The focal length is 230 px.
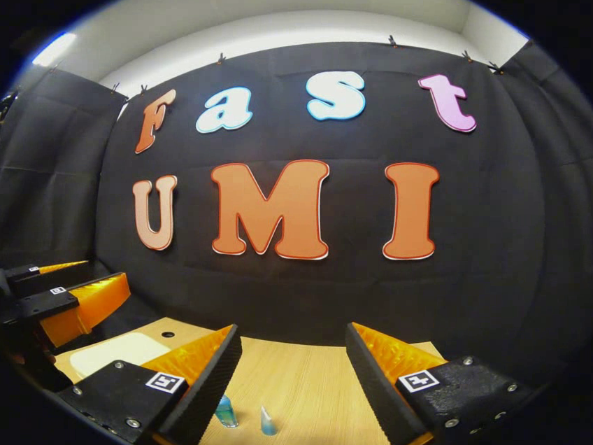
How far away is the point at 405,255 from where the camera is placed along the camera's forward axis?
0.575m

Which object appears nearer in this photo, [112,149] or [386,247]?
[386,247]

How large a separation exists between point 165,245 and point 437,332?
3.414 feet

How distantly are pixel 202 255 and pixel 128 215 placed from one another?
0.454m

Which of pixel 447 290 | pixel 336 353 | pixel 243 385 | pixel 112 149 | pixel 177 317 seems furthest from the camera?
pixel 112 149

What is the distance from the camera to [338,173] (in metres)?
0.606

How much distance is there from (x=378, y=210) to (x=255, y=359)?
2.126ft

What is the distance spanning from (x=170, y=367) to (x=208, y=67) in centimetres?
120.4

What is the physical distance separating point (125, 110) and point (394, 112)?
140.7cm

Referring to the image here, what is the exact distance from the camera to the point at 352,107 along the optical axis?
1.961 ft

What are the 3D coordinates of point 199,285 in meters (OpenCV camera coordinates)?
(-0.347, 0.256, 0.725)

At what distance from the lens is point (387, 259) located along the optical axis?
0.587m

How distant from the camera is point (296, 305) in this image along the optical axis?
661 millimetres

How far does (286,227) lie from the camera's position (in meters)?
0.633

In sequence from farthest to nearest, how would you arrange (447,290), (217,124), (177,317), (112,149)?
1. (112,149)
2. (177,317)
3. (217,124)
4. (447,290)

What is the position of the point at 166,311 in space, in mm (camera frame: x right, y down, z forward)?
(-567, 437, 788)

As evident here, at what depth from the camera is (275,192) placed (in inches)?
25.20

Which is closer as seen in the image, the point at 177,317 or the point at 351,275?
the point at 351,275

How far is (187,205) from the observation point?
2.340 ft

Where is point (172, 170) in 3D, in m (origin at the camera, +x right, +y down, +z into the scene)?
(-0.470, -0.228, 0.743)

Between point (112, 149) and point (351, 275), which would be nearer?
point (351, 275)

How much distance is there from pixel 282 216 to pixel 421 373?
58.6 cm

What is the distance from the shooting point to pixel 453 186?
53.1cm
